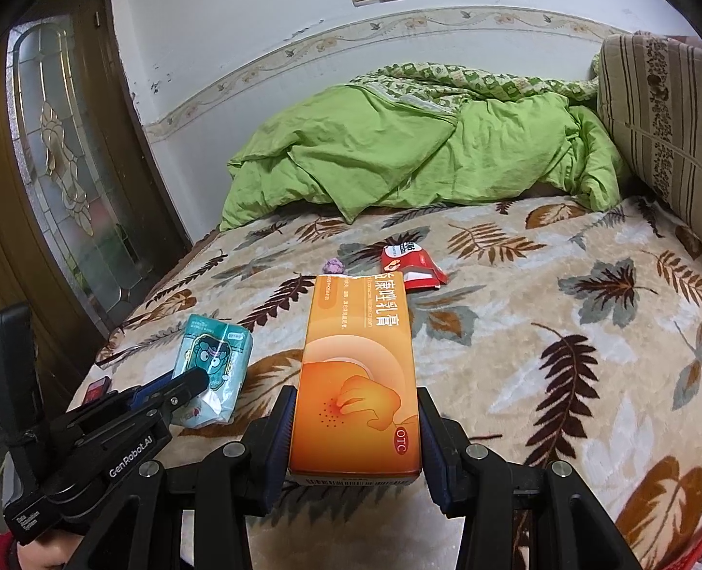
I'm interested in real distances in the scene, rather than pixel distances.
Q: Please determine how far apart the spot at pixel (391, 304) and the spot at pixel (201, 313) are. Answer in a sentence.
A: The distance of the spot at pixel (391, 304) from the spot at pixel (201, 313) is about 16.9 in.
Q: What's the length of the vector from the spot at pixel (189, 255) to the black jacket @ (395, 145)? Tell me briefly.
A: The camera can't see the black jacket from here.
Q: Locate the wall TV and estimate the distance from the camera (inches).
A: I can't find the wall TV in this picture.
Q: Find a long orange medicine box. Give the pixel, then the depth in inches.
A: (358, 368), 4.4 in
